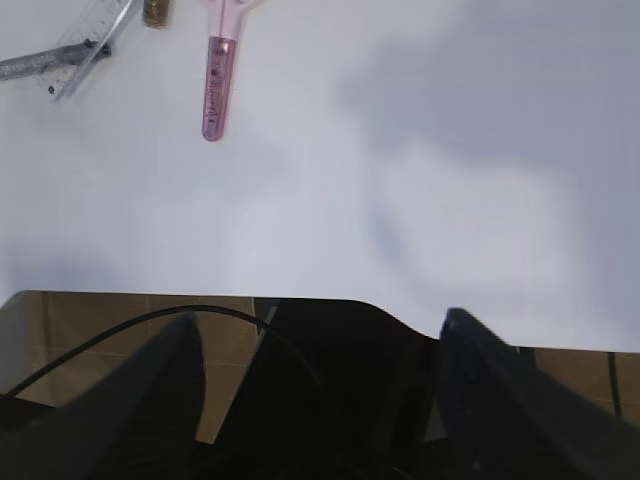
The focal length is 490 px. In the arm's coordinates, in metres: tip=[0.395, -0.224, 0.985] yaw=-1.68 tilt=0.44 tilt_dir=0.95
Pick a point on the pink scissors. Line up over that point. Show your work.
Pink scissors: at (221, 89)
Going straight down, the gripper lands at: (433, 199)
Error right in the picture ≈ -0.143 m
Error up in the picture ≈ 0.067 m
Picture right, in the arm's axes = (cos(yaw), sin(yaw)) = (cos(-1.68), sin(-1.68)) = (-0.109, -0.994)
Picture up, in the arm's axes = (-sin(yaw), cos(yaw)) = (0.994, -0.109)
Move = error right · picture right + error up · picture up = -0.143 · (-0.109, -0.994) + 0.067 · (0.994, -0.109) = (0.082, 0.135) m
New position = tip + move = (0.395, -0.224) + (0.082, 0.135) = (0.477, -0.089) m
Length of the move = √(0.082² + 0.135²) = 0.158 m
Lined up to begin with (within 0.02 m)? 0.158 ≥ 0.02, so no
